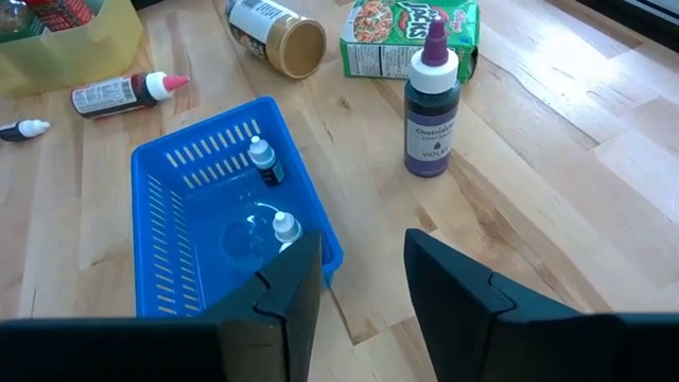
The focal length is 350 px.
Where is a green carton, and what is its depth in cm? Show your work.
Pixel: (408, 38)
Opposite edges: (340, 41), (479, 41)
Span in the image = 479 - 340 = 139 px
True span ≈ 12.2 cm
Distance = focal length · true span / span in the image = 350 · 12.2 / 139 = 30.7 cm
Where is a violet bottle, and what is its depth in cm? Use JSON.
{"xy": [431, 117], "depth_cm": 21.7}
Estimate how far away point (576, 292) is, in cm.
20.6
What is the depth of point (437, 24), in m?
0.183
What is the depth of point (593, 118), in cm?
27.5
